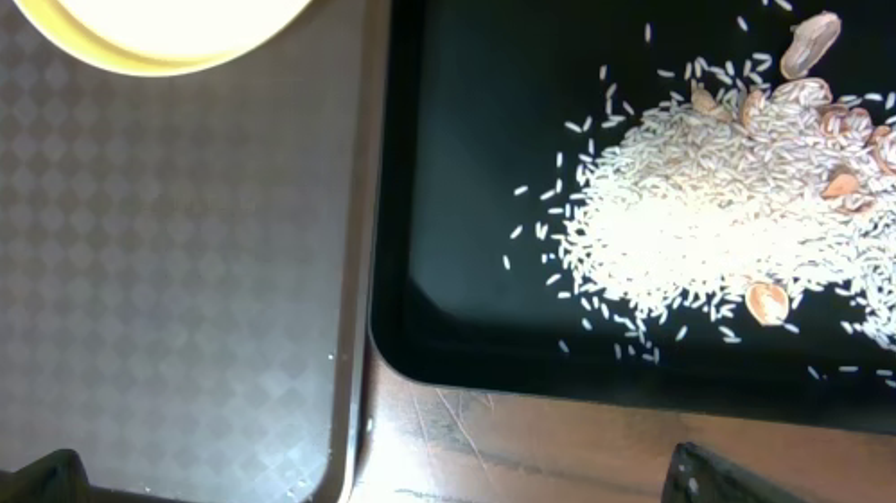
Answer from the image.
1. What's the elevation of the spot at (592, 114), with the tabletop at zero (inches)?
0.0 inches
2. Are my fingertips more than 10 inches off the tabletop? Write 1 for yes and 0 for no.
0
